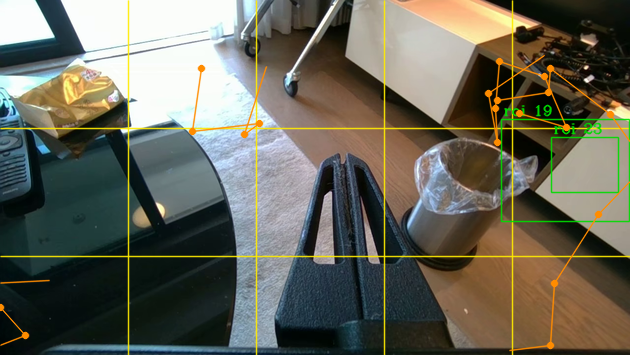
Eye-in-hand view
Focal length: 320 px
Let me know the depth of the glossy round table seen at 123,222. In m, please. 0.41 m
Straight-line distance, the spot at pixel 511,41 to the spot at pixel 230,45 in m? 1.38 m
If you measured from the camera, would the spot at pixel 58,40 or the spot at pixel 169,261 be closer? the spot at pixel 169,261
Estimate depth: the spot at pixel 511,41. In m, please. 1.00 m
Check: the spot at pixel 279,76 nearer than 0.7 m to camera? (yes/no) no
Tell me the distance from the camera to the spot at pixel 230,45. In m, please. 1.78 m
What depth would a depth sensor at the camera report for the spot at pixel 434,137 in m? 1.35 m
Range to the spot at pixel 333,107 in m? 1.45 m
